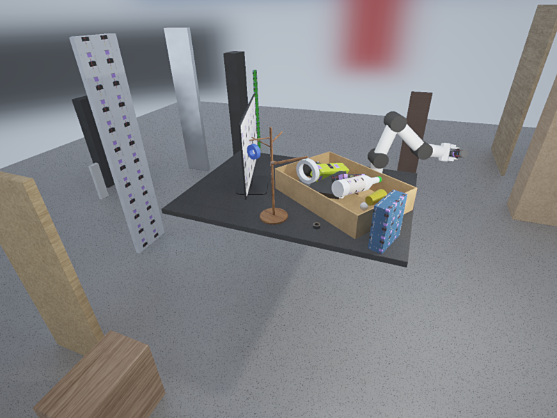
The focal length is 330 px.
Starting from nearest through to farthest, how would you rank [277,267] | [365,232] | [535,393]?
[365,232], [535,393], [277,267]

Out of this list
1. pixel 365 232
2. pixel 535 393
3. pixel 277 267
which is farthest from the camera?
pixel 277 267

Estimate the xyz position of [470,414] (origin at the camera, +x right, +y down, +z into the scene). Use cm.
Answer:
(87.6, 93.9, 150.6)

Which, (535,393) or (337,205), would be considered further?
(535,393)

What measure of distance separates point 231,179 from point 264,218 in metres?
0.503

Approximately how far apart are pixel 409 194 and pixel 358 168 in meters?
0.367

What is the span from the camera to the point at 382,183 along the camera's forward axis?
1712 millimetres

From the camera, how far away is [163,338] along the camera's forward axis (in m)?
1.895

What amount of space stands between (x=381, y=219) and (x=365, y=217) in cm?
13.6

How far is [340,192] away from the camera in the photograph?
1.493 metres

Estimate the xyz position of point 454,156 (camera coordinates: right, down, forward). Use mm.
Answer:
(993, -296, 1857)

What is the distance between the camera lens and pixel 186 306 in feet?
6.897

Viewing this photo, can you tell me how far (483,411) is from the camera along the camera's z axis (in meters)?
1.518

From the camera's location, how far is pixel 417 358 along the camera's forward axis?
1.753m

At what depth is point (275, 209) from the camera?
1.622 metres

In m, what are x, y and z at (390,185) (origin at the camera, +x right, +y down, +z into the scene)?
(0.567, -0.118, 1.675)

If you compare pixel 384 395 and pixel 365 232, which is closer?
pixel 365 232

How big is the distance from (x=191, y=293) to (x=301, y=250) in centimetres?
87.5

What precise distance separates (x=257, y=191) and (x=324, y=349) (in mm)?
942

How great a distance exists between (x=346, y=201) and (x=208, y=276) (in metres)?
1.178

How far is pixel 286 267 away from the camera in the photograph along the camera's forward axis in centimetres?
239.2

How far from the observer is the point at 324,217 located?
5.106 feet

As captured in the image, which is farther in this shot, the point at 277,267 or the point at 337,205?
the point at 277,267
